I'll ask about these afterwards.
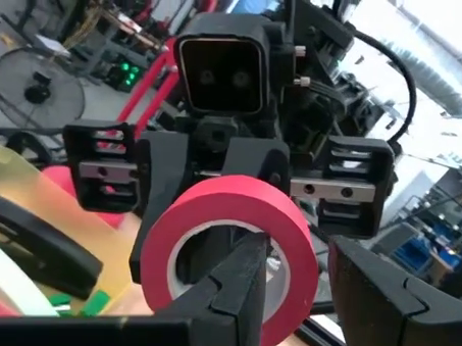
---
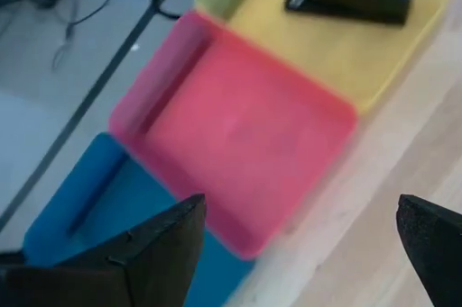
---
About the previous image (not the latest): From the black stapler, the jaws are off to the right as seen in the photo.
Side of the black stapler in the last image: right.
